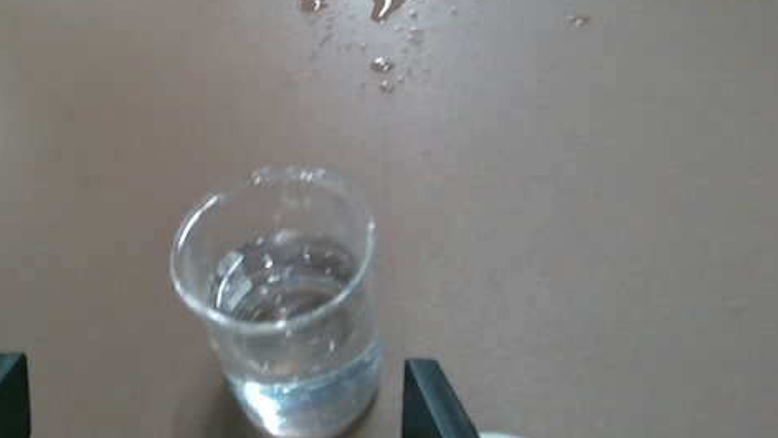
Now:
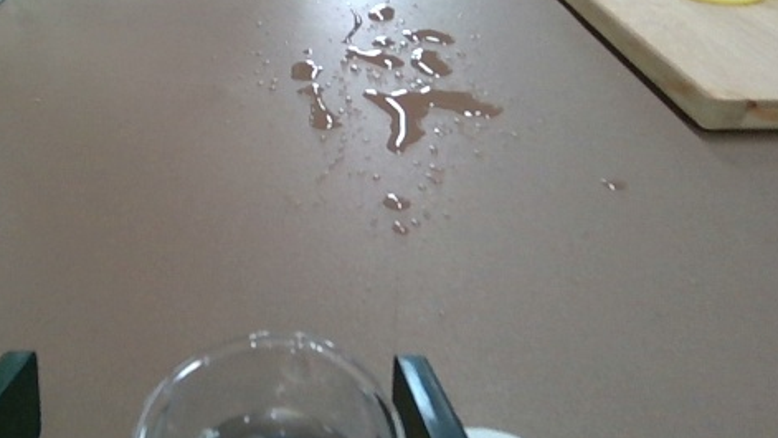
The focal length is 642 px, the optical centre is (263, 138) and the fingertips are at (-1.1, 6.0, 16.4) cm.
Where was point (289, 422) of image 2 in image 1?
[298, 243]
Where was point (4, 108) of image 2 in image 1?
[20, 39]
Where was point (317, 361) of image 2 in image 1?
[309, 187]
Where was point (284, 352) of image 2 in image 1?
[282, 184]
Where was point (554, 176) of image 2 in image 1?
[524, 20]
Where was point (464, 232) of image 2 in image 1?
[443, 81]
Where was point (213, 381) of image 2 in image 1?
[229, 213]
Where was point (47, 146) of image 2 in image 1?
[65, 67]
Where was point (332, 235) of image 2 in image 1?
[327, 102]
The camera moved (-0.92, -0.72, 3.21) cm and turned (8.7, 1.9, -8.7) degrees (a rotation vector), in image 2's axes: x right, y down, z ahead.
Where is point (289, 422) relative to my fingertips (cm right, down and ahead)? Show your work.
In image 1: (298, 243)
Lens distortion: small
Corrected for the turn = (298, 243) rotated by (-8.7, -1.9, 8.7) degrees = (253, 349)
Parallax in y = 349 - 422 = -73 px
Pixels from centre = 349 - 138 = 211 px
Depth = (focal length * move down - pixels from centre * move ahead) / parallax = (642 * (-0.72) - 211 * 3.21) / (-73) = (-462.24 - 677.31) / (-73) = -1139.55 / (-73) = 15.6 cm
Right of the camera = (x - centre x) * depth / focal length = (289 - 263) * 15.6 / 642 = 0.6 cm
Down from the camera = (y - centre y) * depth / focal length = (422 - 138) * 15.6 / 642 = 6.9 cm
Offset = (right, down, depth) - fingertips = (0.6, 6.9, 15.6) - (-1.1, 6.0, 16.4) = (1.7, 0.9, -0.8) cm
Is that point where the fingertips would close? yes
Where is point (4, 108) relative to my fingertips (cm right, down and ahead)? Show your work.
In image 1: (20, 39)
Lens distortion: small
Corrected for the turn = (20, 39) rotated by (-8.7, -1.9, 8.7) degrees = (10, 99)
Parallax in y = 99 - 108 = -9 px, too small to triangulate
Depth by eye: about 34.4 cm
Right of the camera = (x - centre x) * depth / focal length = (4 - 263) * 34.4 / 642 = -13.9 cm
Down from the camera = (y - centre y) * depth / focal length = (108 - 138) * 34.4 / 642 = -1.6 cm
Offset = (right, down, depth) - fingertips = (-13.9, -1.6, 34.4) - (-1.1, 6.0, 16.4) = (-12.8, -7.6, 18.0) cm
Is that point where the fingertips would close? no
